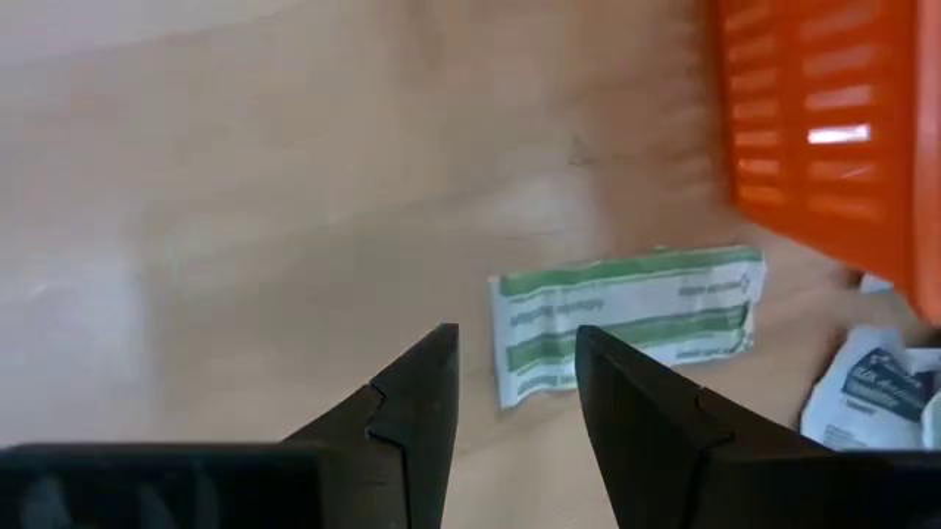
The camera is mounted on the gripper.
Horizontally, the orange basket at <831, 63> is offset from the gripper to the right.
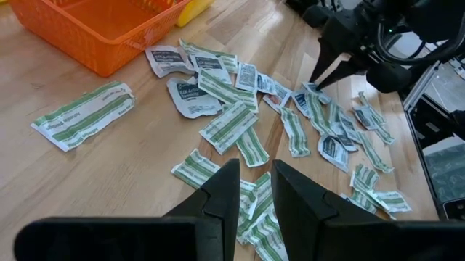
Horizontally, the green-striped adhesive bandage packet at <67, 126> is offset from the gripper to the left.
